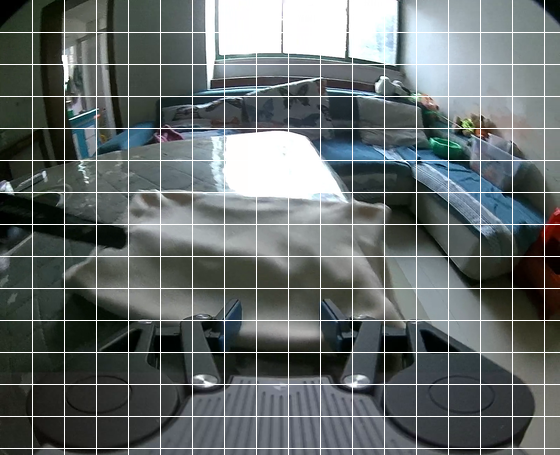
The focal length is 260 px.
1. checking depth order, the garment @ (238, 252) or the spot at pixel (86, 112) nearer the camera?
The garment @ (238, 252) is closest.
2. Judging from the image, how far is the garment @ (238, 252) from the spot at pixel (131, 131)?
That's roughly 167 centimetres.
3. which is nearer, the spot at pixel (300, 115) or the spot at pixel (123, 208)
Pretty sure it's the spot at pixel (123, 208).
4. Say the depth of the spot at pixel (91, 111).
It's roughly 236 centimetres from the lens.
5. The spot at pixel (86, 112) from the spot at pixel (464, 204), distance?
Roughly 408 centimetres in a straight line.
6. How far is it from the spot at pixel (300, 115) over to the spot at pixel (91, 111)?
approx 276 centimetres
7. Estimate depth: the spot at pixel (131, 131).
137 centimetres.
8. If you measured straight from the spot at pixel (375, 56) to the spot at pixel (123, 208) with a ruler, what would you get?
About 308 centimetres, straight-line.
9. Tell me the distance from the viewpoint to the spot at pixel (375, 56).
Around 222 centimetres.
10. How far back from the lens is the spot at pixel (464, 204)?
Its depth is about 104 centimetres.
